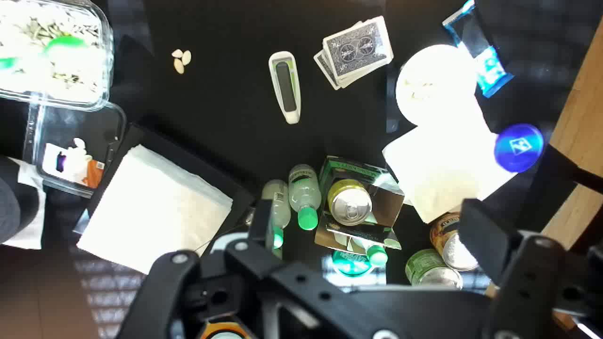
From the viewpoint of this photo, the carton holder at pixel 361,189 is 50 centimeters away.
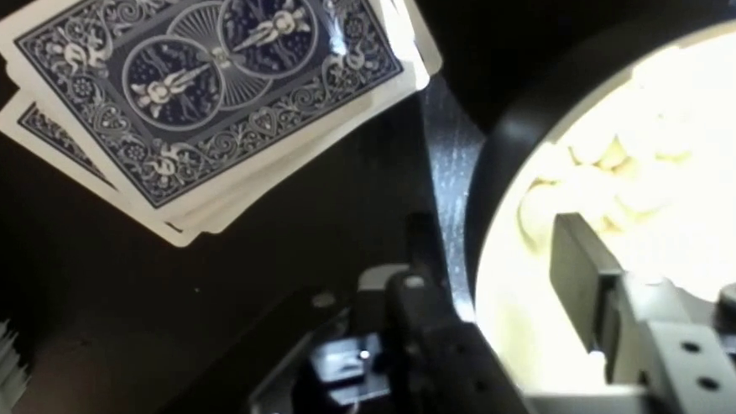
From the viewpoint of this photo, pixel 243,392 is 9 centimeters away.
